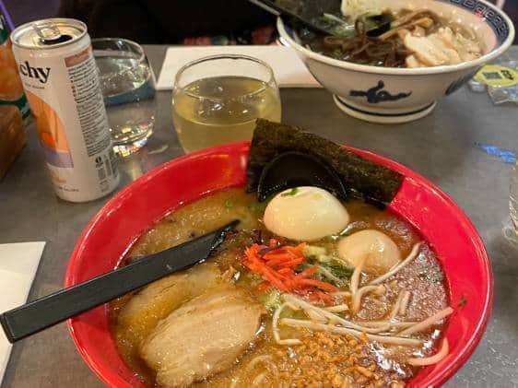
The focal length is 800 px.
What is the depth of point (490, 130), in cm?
74.2
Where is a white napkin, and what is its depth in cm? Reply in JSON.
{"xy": [269, 54], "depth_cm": 85.7}
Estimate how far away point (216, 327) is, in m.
0.507
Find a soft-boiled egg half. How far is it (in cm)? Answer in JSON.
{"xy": [305, 214], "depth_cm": 57.4}
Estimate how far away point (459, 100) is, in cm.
78.9
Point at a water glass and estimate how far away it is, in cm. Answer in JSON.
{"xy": [126, 92], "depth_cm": 69.4}
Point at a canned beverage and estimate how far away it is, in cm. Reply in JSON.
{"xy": [66, 107], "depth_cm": 59.9}
